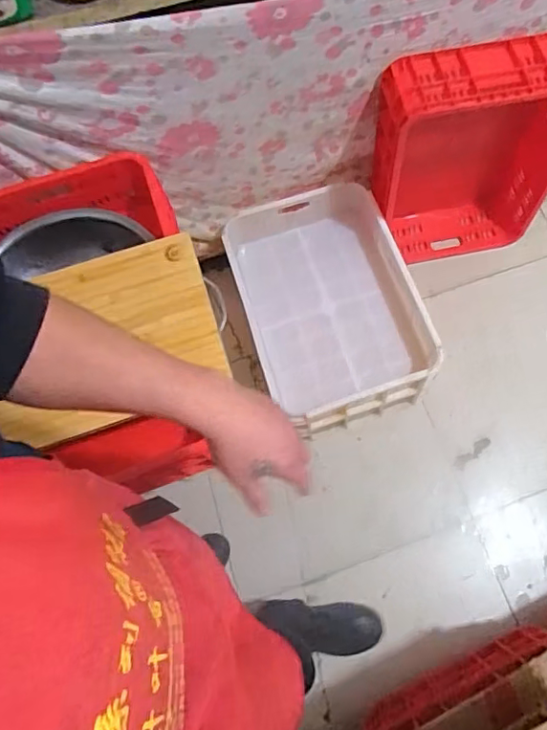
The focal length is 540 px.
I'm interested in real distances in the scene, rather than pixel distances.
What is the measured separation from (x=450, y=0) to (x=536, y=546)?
1223 mm

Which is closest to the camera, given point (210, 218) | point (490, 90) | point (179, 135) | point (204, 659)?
point (204, 659)

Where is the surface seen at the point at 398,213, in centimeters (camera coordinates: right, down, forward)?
(38.4, -47.0, 154.7)

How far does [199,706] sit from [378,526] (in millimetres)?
855

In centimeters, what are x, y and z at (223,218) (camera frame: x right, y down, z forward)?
(-11.8, -38.9, 136.1)

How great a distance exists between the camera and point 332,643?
4.044 feet

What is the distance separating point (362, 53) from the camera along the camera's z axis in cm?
98.9

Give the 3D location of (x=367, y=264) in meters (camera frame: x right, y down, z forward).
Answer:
(0.251, -0.272, 1.344)

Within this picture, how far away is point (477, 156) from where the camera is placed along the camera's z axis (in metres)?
1.271

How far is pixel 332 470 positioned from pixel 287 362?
0.301 m

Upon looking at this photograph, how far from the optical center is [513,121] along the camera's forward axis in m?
1.134

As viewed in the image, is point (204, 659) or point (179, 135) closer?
point (204, 659)

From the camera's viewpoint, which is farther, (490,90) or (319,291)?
(319,291)

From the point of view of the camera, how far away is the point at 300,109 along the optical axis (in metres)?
1.091

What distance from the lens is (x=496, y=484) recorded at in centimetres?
134.1

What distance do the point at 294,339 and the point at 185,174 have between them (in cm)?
47.5

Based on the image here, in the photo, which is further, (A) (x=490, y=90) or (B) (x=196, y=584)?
(A) (x=490, y=90)

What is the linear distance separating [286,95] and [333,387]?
0.661 m

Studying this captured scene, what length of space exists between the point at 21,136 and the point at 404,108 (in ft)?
2.345

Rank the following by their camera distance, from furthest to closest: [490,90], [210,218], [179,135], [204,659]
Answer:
[210,218] > [179,135] > [490,90] > [204,659]

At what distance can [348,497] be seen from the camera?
1386 mm

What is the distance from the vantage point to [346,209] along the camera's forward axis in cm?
133.4

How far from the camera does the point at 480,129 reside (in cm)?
118.6
